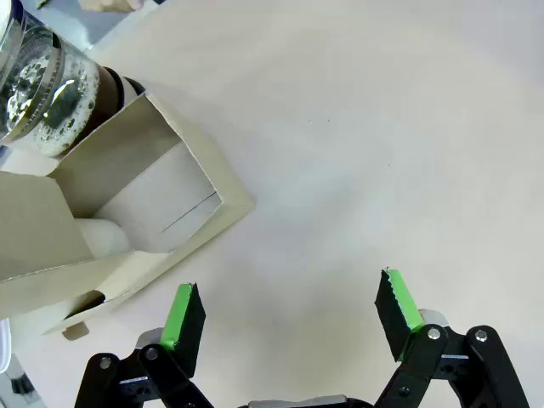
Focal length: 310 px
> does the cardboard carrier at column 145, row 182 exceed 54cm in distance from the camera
No
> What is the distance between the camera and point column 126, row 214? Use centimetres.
26.2
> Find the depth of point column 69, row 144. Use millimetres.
199
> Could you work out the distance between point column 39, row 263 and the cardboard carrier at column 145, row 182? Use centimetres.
15.5
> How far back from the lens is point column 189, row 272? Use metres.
0.250
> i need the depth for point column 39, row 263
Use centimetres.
11.4
